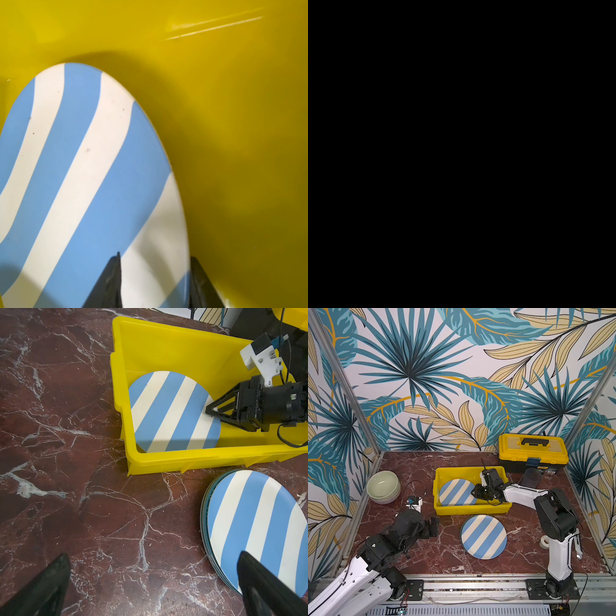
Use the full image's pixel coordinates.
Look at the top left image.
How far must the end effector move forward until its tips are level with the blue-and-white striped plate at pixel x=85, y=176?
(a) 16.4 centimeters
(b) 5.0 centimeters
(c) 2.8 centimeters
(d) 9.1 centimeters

(b)

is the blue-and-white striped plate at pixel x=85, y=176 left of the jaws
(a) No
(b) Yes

(b)

